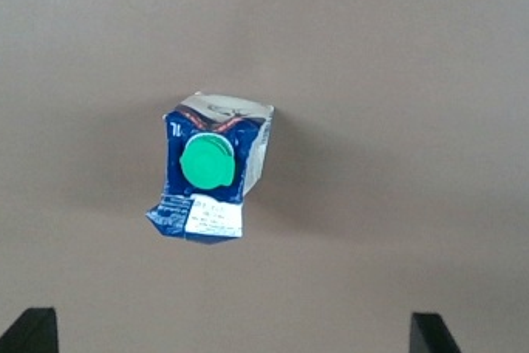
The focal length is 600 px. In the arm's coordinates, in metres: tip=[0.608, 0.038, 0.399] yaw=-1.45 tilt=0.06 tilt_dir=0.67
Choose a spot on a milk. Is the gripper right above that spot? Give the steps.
Milk: at (209, 169)
Going straight down, the gripper lands at: (278, 146)
Offset right in the image ~ -0.036 m
Offset up in the image ~ 0.011 m, after correcting for the viewing angle (in raw pixels, the point is below the landing spot)
Image right, in the arm's axes = (cos(yaw), sin(yaw)) = (cos(-1.45), sin(-1.45)) = (0.121, -0.993)
Image up, in the arm's axes = (-sin(yaw), cos(yaw)) = (0.993, 0.121)
Move = offset right * image right + offset up * image up = -0.036 * (0.121, -0.993) + 0.011 * (0.993, 0.121) = (0.007, 0.037) m
New position = tip + move = (0.608, 0.038) + (0.007, 0.037) = (0.615, 0.075) m
Distance to move = sqrt(0.007**2 + 0.037**2) = 0.038 m
Lined up (within 0.02 m)? 0.038 >= 0.02, so no
